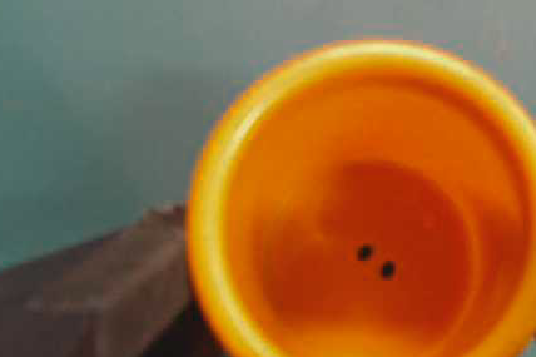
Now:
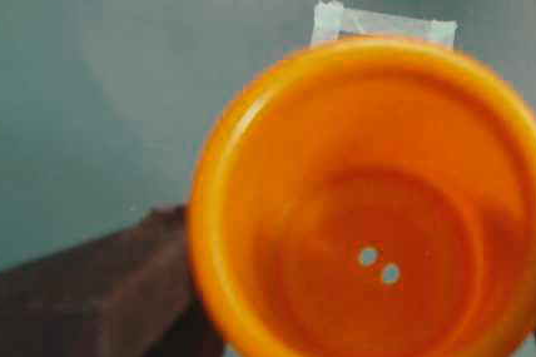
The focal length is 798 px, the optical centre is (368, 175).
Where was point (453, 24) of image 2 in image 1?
out of view
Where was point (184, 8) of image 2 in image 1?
out of view
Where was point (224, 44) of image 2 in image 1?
out of view
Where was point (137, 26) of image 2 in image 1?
out of view
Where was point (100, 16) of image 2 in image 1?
out of view
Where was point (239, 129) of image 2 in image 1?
moved
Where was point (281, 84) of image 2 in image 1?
moved
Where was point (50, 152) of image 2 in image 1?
out of view
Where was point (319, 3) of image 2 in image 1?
out of view
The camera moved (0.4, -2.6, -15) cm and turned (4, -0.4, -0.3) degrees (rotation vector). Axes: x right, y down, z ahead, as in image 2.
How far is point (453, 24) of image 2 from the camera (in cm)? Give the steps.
Same point in image 1: out of view, so can't triangulate
Depth by eye ≈ 38.0 cm
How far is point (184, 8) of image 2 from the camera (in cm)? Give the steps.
Same point in image 1: out of view, so can't triangulate
Depth by eye ≈ 37.6 cm
